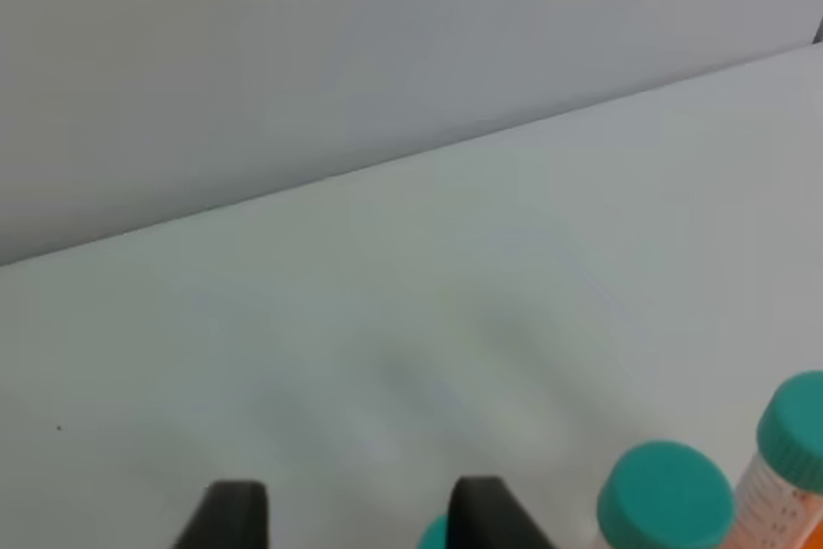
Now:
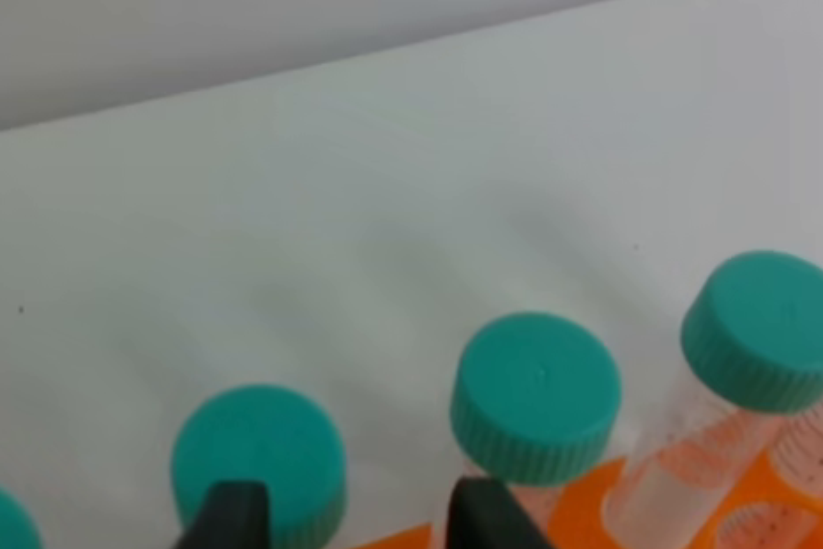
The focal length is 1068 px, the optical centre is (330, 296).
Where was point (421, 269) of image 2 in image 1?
[407, 378]
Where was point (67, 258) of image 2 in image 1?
[95, 378]
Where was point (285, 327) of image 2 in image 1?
[287, 437]
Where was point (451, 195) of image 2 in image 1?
[433, 306]
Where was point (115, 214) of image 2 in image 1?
[135, 334]
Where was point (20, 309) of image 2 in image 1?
[54, 428]
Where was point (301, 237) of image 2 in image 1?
[300, 351]
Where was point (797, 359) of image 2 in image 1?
[681, 538]
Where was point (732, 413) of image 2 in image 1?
out of view
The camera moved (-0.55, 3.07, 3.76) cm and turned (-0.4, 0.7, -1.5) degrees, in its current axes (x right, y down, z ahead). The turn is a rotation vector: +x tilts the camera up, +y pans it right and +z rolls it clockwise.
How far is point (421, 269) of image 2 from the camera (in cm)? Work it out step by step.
In image 1: (407, 378)
Lens distortion: small
Corrected for the turn = (407, 378) rotated by (0.4, -0.7, 1.5) degrees = (392, 372)
Disparity in y = 372 - 269 = 103 px
Pixels from centre = 372 - 296 = 76 px
Depth = (focal length × move down - pixels from centre × move ahead) / disparity = (1068 × 3.07 - 76 × 3.76) / 103 = (3278.76 - 285.76) / 103 = 2993 / 103 = 29.1 cm
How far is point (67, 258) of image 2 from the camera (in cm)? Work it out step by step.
In image 1: (95, 378)
Lens distortion: small
Corrected for the turn = (95, 378) rotated by (0.4, -0.7, 1.5) degrees = (79, 364)
Disparity in y = 364 - 258 = 106 px
Pixels from centre = 364 - 296 = 68 px
Depth = (focal length × move down - pixels from centre × move ahead) / disparity = (1068 × 3.07 - 68 × 3.76) / 106 = (3278.76 - 255.68) / 106 = 3023.08 / 106 = 28.5 cm
